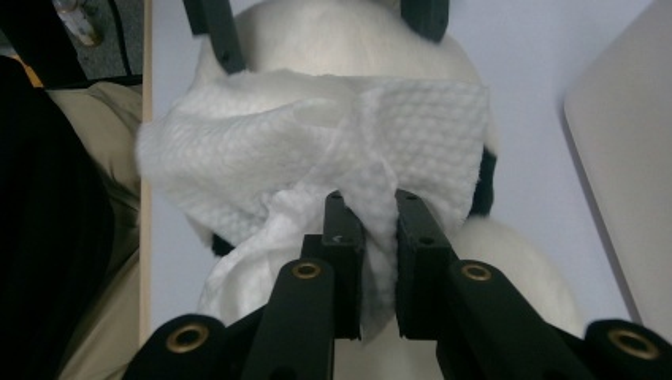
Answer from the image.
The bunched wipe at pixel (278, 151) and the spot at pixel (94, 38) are 127 centimeters apart.
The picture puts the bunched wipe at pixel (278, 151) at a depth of 10 centimeters.
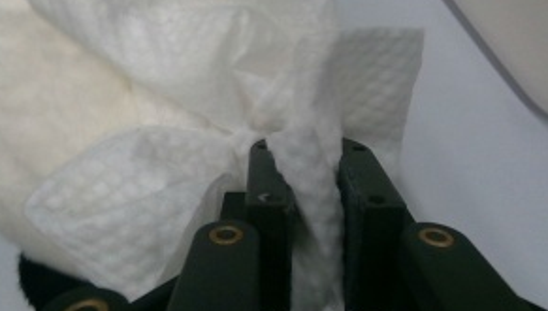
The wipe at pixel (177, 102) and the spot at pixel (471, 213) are 15 centimeters apart.
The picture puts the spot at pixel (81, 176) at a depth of 10 centimeters.
